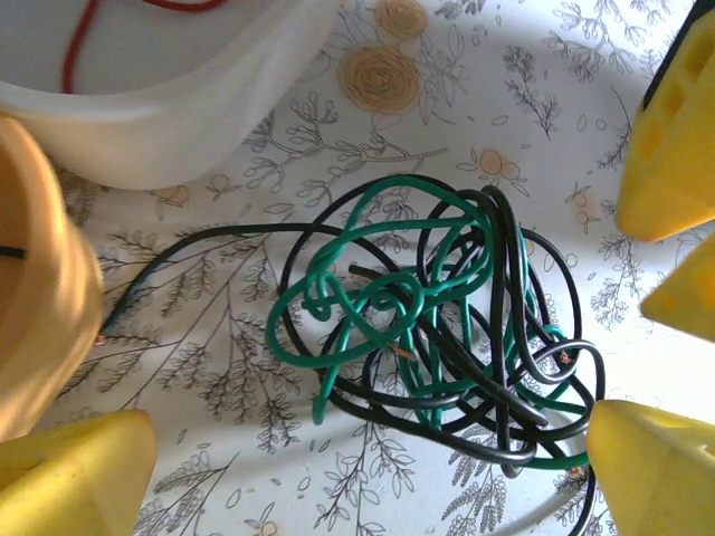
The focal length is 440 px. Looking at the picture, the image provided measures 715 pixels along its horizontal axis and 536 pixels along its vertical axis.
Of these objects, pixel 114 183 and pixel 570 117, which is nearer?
pixel 114 183

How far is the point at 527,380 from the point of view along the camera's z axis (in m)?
0.175

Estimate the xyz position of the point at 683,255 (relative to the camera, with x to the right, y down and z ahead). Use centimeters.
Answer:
(15.4, -0.6, 20.6)

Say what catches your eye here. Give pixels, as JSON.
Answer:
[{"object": "black strand", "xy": [190, 240]}, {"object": "red cable", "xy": [78, 45]}]

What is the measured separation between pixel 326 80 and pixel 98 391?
0.156m

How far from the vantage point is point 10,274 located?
147 mm

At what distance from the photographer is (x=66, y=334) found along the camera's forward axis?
117 mm

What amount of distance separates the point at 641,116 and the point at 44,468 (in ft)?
0.544

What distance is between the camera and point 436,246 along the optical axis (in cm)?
18.4

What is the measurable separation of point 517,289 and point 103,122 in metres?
0.110

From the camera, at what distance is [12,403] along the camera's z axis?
10.6cm

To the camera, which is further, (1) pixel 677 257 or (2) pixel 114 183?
(1) pixel 677 257

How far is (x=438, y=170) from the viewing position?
0.195 metres

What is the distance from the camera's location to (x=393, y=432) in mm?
159

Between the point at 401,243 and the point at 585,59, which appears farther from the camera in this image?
the point at 585,59

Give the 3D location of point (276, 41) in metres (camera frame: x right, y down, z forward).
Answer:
(-0.026, -0.068, 0.130)

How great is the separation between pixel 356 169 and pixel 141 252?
92 mm

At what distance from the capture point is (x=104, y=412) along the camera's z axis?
14.5 centimetres
